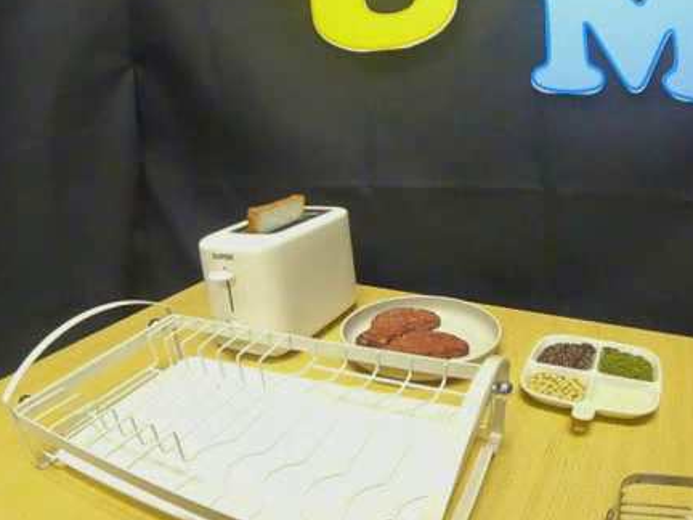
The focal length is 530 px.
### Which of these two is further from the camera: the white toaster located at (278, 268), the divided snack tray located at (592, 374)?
The white toaster

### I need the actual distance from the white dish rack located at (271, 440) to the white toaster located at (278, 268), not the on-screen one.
About 23.8 cm

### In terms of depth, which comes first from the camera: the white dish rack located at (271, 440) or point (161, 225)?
The white dish rack located at (271, 440)

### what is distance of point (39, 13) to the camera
About 78.0 cm

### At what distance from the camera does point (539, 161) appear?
About 74.4 cm

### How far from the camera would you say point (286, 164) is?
About 92.9 cm

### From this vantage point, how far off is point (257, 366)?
About 59.8 cm

